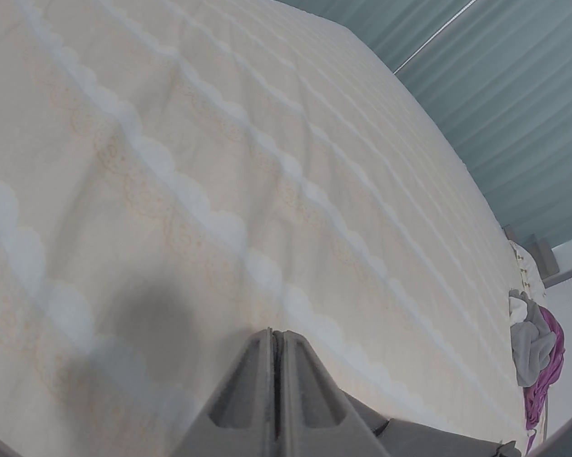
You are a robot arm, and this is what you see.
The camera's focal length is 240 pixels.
Point (374, 41) is how far from the camera? Roughly is fine. Answer: 109 centimeters.
In terms of depth, which comes first from the camera: point (443, 63) or point (130, 334)? Answer: Point (130, 334).
Estimate the distance from the camera to point (371, 17). Roughly is fine. Answer: 101 centimeters.
What's the z-distance of point (252, 226) from the camera? Roughly is fine. Answer: 13 centimeters.
I'd like the distance from the camera to point (101, 75). Roughly is fine. Answer: 11 centimeters.
the depth at point (249, 214)? Roughly is fine. Answer: 13 centimeters.
how far between point (101, 75) and point (371, 17)
Roughly is fine. Answer: 156 centimeters.
